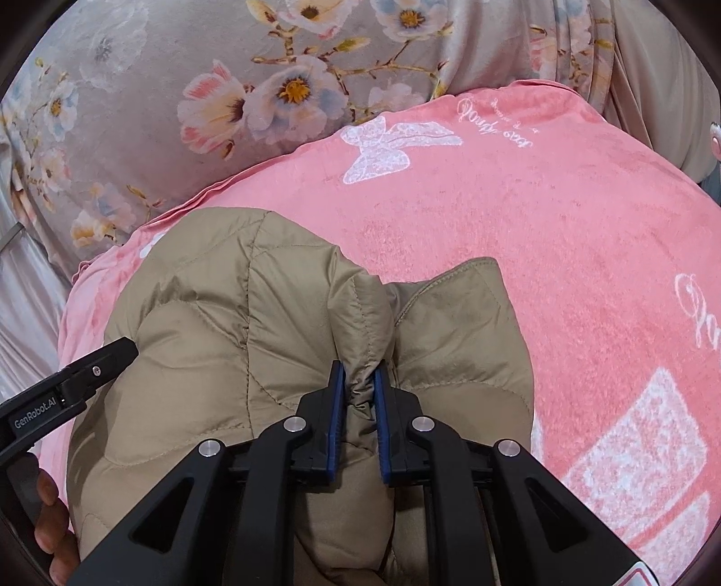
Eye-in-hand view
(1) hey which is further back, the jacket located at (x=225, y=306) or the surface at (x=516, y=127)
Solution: Looks like the surface at (x=516, y=127).
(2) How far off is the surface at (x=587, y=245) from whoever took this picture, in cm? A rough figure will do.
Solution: Depth: 18cm.
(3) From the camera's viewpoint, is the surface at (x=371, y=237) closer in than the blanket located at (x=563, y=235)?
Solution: no
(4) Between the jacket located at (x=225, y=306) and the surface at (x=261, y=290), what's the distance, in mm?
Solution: About 22mm.
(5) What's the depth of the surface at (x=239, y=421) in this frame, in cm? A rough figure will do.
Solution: Looks like 10cm.
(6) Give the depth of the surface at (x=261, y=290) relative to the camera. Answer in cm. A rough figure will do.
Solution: It's about 13cm away.
